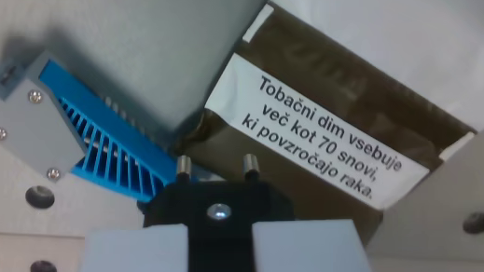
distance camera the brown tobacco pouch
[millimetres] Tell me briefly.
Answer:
The estimated depth of the brown tobacco pouch from the camera is 331 mm.
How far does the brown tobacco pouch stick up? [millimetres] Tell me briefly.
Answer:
In this pose, the height of the brown tobacco pouch is 16 mm.
